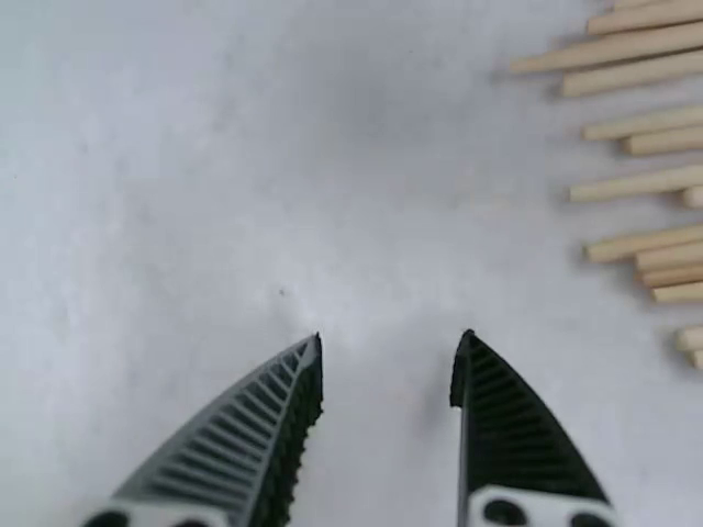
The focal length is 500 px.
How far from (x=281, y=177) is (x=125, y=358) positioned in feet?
0.245

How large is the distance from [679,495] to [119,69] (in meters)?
0.197

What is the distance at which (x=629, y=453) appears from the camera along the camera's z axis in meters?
0.117

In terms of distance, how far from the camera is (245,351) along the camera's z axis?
14.5cm

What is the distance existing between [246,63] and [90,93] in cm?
5.7

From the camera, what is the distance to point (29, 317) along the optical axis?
0.168m

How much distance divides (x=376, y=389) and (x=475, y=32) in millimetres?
99

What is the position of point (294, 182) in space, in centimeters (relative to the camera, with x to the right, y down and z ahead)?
(-1.3, -2.2, 14.5)

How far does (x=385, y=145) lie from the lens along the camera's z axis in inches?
5.45

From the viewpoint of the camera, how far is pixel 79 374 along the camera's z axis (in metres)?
0.161

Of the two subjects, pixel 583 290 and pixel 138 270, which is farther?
pixel 138 270

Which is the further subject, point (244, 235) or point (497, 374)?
point (244, 235)

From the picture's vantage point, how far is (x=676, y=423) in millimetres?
115

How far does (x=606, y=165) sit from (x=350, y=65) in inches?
2.86

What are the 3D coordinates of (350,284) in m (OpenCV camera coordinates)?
(0.003, 0.008, 0.138)

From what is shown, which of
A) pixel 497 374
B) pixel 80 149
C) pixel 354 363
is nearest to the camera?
pixel 497 374

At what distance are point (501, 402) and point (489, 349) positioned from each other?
0.056 ft

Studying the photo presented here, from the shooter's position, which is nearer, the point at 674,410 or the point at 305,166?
the point at 674,410

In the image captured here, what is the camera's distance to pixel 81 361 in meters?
0.161

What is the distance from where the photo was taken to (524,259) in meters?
0.126

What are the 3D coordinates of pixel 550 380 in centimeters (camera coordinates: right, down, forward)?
(5.2, 3.0, 12.3)

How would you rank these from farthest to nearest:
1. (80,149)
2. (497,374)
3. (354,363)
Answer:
(80,149)
(354,363)
(497,374)

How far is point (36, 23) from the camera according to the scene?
17.6cm
